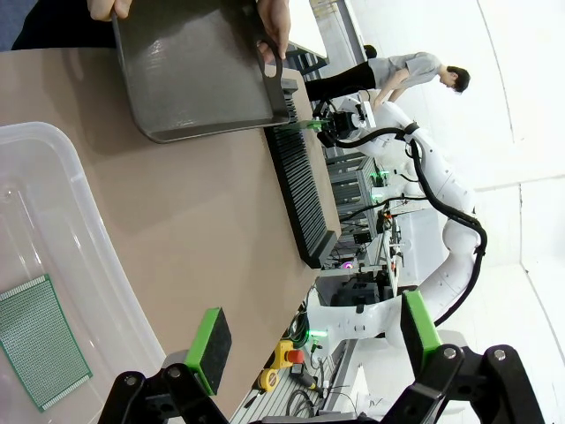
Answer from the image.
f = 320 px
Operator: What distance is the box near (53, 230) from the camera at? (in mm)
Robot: 242mm or so.
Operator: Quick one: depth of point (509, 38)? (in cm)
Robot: Roughly 287.5cm.
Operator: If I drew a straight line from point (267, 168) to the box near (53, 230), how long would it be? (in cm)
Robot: Best guess: 51.6cm.
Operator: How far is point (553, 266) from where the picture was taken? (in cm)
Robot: That's 334.5cm.
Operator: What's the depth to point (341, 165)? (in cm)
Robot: Point (341, 165) sits about 302.7cm away.
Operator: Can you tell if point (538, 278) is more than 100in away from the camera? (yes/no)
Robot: yes
